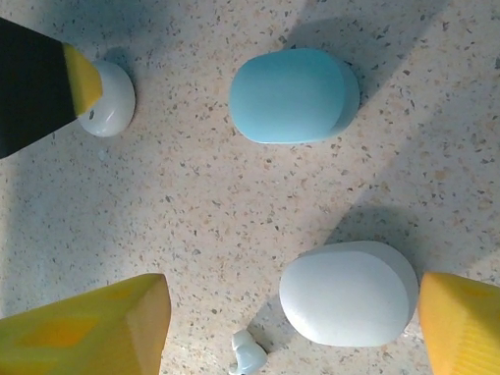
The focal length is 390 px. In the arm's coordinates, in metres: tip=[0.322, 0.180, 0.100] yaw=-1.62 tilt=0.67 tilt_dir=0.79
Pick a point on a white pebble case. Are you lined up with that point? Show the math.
White pebble case: at (348, 293)
Where the gripper would land, going straight down: (395, 223)
Error right in the picture ≈ -0.013 m
Error up in the picture ≈ -0.025 m
Picture right, in the arm's axes = (cos(yaw), sin(yaw)) = (cos(-1.62), sin(-1.62)) = (-0.049, -0.999)
Picture up, in the arm's axes = (-sin(yaw), cos(yaw)) = (0.999, -0.049)
Move = error right · picture right + error up · picture up = -0.013 · (-0.049, -0.999) + (-0.025) · (0.999, -0.049) = (-0.024, 0.014) m
New position = tip + move = (0.322, 0.180) + (-0.024, 0.014) = (0.298, 0.194) m
Length of the move = √((-0.024)² + 0.014²) = 0.028 m
Lined up (within 0.02 m)? 0.028 ≥ 0.02, so no
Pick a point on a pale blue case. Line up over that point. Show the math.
Pale blue case: at (294, 95)
Where the gripper would land, going straight down: (395, 223)
Error right in the picture ≈ -0.035 m
Error up in the picture ≈ 0.055 m
Picture right, in the arm's axes = (cos(yaw), sin(yaw)) = (cos(-1.62), sin(-1.62)) = (-0.049, -0.999)
Picture up, in the arm's axes = (-sin(yaw), cos(yaw)) = (0.999, -0.049)
Move = error right · picture right + error up · picture up = -0.035 · (-0.049, -0.999) + 0.055 · (0.999, -0.049) = (0.057, 0.032) m
New position = tip + move = (0.322, 0.180) + (0.057, 0.032) = (0.379, 0.212) m
Length of the move = √(0.057² + 0.032²) = 0.065 m
Already lined up (within 0.02 m)? 0.065 ≥ 0.02, so no
